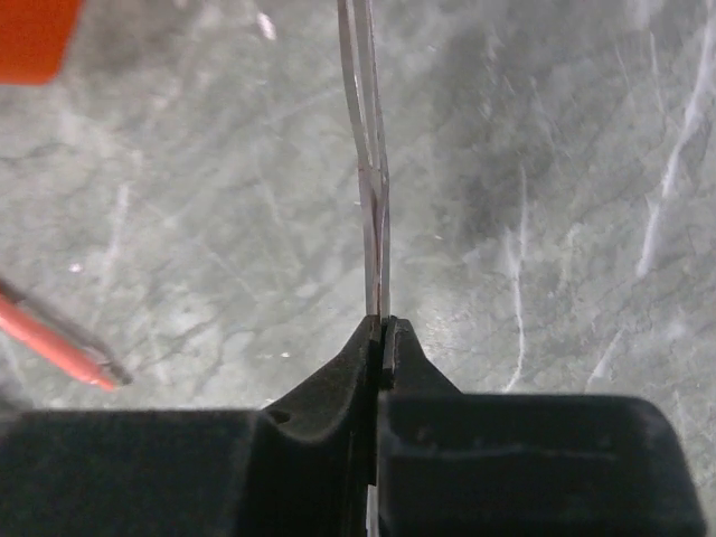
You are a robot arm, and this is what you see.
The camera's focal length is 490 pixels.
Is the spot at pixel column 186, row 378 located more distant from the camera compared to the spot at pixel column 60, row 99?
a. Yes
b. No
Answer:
a.
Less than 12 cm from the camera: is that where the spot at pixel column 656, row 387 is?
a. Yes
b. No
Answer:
b.
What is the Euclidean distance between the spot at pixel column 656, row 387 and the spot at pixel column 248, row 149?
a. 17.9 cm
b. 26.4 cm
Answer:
a.
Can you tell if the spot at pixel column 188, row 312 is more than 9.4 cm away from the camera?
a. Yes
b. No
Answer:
a.
